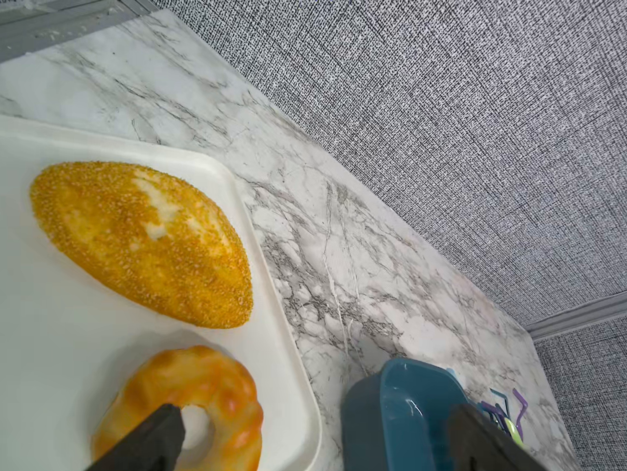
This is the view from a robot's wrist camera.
sideways and up-down TCP shift to the seeded bread roll at pixel (144,244) (mm; positive means right and up):
-112, 10
sensor-to-seeded bread roll at pixel (144,244) distance (mm):
188
